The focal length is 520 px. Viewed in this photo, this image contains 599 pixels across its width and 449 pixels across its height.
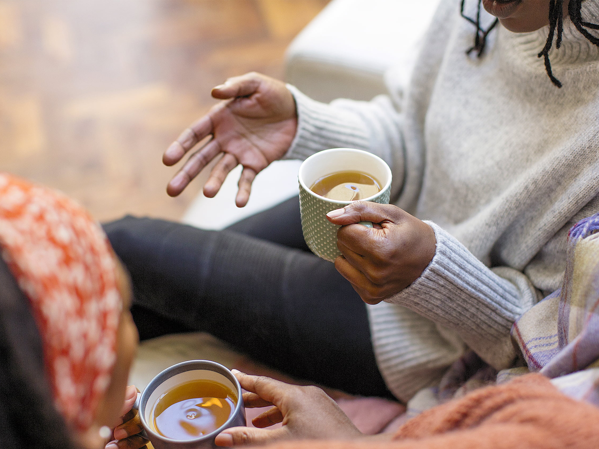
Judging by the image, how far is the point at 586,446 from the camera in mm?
371

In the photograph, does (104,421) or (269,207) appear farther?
(269,207)

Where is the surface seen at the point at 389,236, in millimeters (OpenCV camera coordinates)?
(106, 14, 603)

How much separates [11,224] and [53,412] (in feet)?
0.46

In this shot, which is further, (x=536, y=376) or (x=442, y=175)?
(x=442, y=175)

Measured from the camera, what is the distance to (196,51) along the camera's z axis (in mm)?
2258

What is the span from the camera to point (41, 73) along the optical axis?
218 centimetres

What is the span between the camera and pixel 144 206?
176 centimetres

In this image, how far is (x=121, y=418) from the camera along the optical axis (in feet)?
1.92

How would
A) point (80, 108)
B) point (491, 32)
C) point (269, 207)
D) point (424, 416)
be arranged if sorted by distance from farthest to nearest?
point (80, 108)
point (269, 207)
point (491, 32)
point (424, 416)

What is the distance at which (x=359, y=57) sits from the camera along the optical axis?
4.04ft

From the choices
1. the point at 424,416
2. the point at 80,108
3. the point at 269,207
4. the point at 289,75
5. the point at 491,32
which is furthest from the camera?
the point at 80,108

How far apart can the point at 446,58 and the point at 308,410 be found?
2.08 ft

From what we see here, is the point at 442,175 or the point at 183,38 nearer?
the point at 442,175

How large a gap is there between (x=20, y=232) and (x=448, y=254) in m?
0.48

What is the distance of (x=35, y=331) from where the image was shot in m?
0.37

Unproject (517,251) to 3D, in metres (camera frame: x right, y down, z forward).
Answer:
(0.32, 0.04, 0.76)

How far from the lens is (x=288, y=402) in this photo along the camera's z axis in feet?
1.94

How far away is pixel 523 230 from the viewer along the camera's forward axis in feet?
2.46

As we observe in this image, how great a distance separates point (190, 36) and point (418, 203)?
5.68 feet

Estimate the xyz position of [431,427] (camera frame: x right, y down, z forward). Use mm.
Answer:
(115, 177, 449)

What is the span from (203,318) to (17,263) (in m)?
0.53

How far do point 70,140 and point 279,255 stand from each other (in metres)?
1.37
